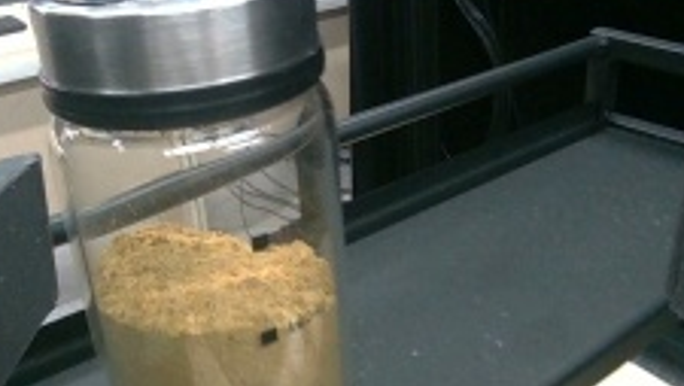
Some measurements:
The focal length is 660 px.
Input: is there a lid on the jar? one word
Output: Yes
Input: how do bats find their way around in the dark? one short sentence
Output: Many bats use echolocation, listening for echoes of their own calls.
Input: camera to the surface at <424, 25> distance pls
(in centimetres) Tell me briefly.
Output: Maybe 144.5 cm.
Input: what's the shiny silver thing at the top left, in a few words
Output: a metal jar lid
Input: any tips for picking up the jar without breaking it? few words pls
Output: grip gently, keep it upright
